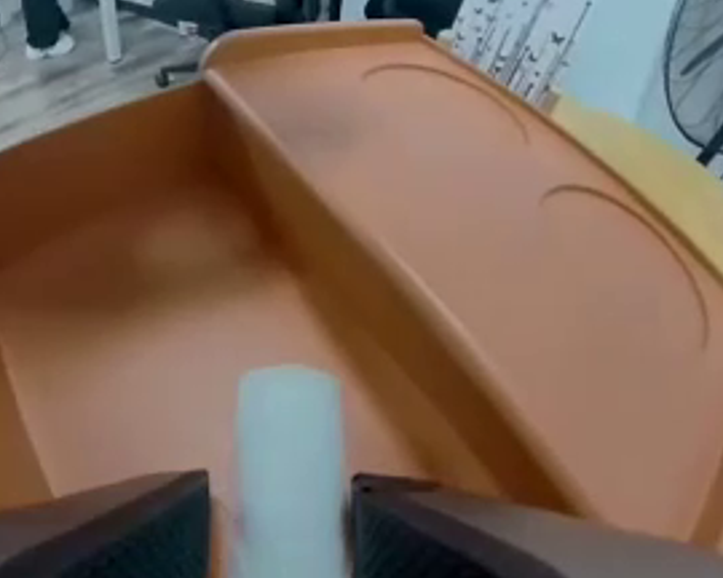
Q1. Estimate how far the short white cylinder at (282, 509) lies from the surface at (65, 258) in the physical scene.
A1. Around 5.8 inches.

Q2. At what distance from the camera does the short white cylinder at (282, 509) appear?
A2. Roughly 3.7 inches from the viewpoint.

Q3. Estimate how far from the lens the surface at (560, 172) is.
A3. Roughly 6.9 inches from the viewpoint.

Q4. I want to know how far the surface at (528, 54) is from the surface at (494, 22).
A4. I get 1.4 inches.

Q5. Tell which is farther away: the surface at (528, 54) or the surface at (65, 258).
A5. The surface at (528, 54) is deeper.

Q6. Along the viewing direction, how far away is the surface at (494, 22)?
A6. The camera is 10.7 inches from the surface at (494, 22).

